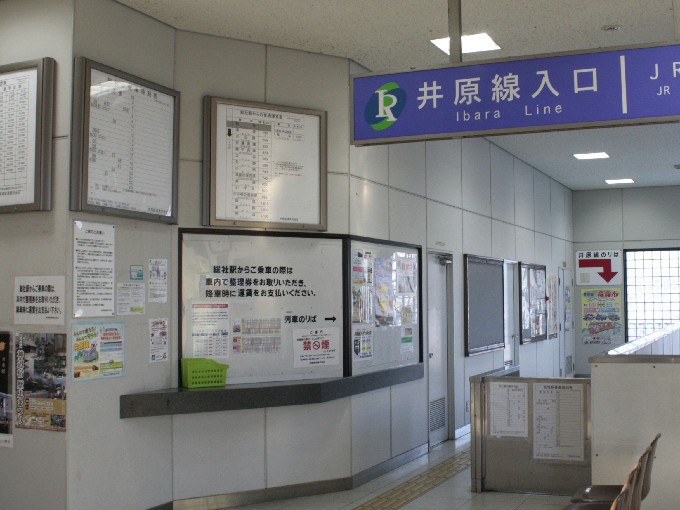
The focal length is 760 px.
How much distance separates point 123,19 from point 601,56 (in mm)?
3007

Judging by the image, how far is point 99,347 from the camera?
15.2ft

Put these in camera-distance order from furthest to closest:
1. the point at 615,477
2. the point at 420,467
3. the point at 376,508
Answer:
the point at 420,467, the point at 376,508, the point at 615,477

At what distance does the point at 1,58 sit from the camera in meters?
4.78

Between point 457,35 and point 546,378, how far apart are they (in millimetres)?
2561

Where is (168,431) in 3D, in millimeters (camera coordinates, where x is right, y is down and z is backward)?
(-1106, 1144, -5093)

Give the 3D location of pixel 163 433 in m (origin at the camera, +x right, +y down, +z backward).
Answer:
(-1.13, 1.14, -5.05)

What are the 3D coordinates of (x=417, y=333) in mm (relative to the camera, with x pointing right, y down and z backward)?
(701, 706, -6880)

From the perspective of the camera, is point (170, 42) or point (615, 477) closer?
point (615, 477)

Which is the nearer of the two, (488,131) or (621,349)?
(488,131)

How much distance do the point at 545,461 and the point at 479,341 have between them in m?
3.01

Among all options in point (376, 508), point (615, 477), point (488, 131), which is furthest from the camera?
point (376, 508)

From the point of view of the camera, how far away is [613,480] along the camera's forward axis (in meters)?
4.42

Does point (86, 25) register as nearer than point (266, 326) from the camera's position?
Yes

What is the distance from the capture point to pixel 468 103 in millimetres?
3712

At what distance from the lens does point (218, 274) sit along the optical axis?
5.37 m

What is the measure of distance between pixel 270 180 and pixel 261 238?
1.40ft

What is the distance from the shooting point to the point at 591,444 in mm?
4856

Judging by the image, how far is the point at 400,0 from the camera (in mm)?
4803

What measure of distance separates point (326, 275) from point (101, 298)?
1.74 m

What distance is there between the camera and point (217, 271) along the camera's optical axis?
537 centimetres

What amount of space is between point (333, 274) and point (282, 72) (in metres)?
1.57

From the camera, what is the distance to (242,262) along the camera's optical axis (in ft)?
17.9
